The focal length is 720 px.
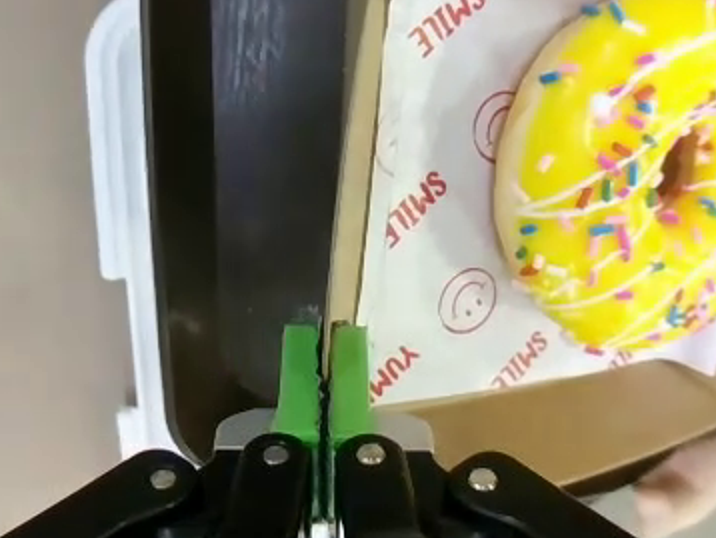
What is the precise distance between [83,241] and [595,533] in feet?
1.39

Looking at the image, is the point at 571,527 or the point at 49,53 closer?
the point at 571,527

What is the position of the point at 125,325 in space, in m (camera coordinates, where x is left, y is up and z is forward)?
(0.159, -0.040, 0.481)

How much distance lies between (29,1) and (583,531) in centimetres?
43.1

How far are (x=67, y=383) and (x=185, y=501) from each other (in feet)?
1.43

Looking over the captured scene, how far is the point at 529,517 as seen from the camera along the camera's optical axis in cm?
10.0

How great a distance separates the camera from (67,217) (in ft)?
1.48

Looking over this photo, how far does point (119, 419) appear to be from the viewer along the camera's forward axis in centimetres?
48.0

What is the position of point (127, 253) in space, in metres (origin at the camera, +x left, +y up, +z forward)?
(0.144, 0.009, 0.440)

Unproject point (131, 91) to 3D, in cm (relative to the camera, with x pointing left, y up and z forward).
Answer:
(13.7, 10.7, 41.6)

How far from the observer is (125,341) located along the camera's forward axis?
48.6 centimetres

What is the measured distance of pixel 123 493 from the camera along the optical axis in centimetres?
10.3

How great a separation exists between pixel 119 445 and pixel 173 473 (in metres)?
0.45

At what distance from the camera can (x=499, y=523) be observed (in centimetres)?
10.0

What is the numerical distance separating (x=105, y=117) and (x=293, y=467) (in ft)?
1.14

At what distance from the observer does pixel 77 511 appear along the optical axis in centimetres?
9.7

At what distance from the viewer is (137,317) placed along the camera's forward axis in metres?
0.47

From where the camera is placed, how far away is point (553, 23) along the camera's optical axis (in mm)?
166

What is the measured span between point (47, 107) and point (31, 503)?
323 millimetres
